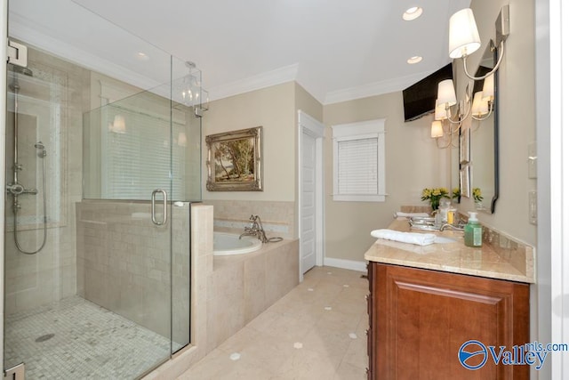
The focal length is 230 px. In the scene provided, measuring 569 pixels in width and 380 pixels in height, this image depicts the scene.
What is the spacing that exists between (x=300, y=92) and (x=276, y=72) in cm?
40

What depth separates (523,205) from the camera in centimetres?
98

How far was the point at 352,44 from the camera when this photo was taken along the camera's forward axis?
8.33 feet

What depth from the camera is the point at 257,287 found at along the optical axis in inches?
89.5

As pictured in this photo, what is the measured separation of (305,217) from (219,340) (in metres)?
1.96

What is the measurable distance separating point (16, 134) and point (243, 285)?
181 cm

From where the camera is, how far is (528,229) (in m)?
0.94

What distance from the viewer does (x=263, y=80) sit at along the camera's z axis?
3.18 m

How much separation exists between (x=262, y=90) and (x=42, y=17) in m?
2.21

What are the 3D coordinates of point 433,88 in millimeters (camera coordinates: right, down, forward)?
(1777, -1210, 2725)

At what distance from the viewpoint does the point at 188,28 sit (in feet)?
7.58

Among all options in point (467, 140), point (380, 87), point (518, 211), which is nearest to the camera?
point (518, 211)

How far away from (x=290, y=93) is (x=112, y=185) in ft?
7.49

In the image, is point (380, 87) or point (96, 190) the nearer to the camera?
point (96, 190)

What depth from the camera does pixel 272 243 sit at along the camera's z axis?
2.83 metres

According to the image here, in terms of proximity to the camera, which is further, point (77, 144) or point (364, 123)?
point (364, 123)

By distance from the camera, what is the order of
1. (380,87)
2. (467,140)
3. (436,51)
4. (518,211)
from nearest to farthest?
(518,211), (467,140), (436,51), (380,87)

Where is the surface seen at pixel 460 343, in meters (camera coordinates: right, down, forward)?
(0.74, 0.64, 0.95)

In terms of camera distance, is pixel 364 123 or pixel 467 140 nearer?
pixel 467 140

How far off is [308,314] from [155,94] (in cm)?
257

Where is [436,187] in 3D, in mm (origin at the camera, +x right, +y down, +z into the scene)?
(2046, -36, 3082)

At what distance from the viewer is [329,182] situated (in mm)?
3770

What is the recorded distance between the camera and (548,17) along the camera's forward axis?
29.6 inches
